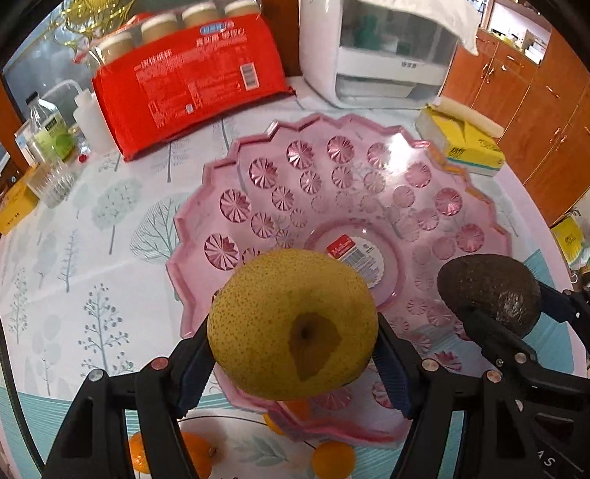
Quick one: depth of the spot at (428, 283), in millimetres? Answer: ~193 mm
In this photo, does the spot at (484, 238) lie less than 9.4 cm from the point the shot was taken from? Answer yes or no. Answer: No
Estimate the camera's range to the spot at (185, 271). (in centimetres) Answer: ~13.8 cm
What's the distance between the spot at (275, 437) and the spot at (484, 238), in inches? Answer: ~9.8 in
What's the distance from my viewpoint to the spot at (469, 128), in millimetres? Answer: ~258 mm
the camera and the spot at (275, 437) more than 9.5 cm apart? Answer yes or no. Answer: Yes
